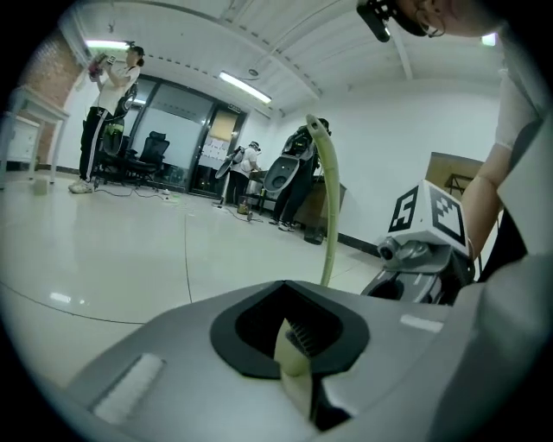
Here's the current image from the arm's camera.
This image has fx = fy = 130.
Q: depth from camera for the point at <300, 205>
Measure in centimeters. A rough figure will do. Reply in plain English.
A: From the lens, the point at <300, 205> is about 161 centimeters away.
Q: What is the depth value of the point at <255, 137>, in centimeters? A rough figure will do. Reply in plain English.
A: The depth of the point at <255, 137> is 320 centimeters.
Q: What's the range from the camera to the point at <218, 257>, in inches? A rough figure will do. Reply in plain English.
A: Measured from the camera, the point at <218, 257> is 20 inches away.
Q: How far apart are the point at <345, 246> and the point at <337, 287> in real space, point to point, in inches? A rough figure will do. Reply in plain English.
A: Measured in 3D, the distance from the point at <345, 246> to the point at <337, 287> is 45 inches.
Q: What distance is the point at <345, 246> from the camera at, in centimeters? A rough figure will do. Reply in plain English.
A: The camera is separated from the point at <345, 246> by 149 centimeters.
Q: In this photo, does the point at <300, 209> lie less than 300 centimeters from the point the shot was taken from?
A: yep
